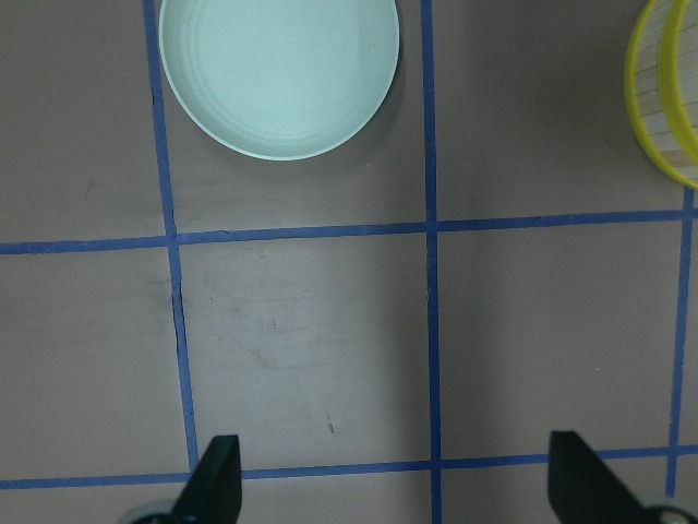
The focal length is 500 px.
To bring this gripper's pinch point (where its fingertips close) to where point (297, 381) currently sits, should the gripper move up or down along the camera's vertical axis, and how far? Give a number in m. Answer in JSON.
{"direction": "down", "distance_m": 0.059}

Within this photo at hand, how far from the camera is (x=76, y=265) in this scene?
47.0 cm

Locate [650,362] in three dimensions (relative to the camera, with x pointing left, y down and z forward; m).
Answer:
(-0.291, 0.100, 0.494)

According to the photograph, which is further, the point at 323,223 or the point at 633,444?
the point at 633,444

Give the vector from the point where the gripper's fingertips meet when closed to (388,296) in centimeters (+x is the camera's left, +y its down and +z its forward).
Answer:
(-2.2, -2.5, 32.0)

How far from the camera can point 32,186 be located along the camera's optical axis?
1.505 ft

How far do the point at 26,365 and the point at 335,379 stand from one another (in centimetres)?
29.7

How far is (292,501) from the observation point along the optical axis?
1.674 feet

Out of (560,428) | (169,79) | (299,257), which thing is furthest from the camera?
(560,428)

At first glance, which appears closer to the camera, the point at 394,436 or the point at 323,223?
the point at 323,223

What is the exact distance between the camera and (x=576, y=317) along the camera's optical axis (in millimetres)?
486

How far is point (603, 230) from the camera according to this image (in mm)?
474

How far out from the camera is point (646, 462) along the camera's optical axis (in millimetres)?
510

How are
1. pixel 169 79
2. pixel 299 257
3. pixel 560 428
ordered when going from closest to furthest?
1. pixel 169 79
2. pixel 299 257
3. pixel 560 428

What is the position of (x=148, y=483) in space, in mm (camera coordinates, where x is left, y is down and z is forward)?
(205, 222, 505)

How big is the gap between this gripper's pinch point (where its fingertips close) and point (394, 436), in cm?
36.1

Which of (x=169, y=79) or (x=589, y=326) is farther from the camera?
(x=589, y=326)

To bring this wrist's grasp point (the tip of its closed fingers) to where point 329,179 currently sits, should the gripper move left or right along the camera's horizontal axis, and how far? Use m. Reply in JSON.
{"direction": "left", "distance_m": 0.034}

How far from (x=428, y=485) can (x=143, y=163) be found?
41.6 cm

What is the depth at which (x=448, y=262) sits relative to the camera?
1.562 ft

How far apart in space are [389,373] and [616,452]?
24.6 cm

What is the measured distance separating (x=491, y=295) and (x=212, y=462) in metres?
0.391

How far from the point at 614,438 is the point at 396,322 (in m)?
0.252

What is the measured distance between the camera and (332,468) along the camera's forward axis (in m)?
0.505

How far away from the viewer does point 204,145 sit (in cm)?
45.6

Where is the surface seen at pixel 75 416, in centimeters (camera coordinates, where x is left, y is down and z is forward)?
(27.2, 15.2, 49.2)

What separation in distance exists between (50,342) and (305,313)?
24.5 centimetres
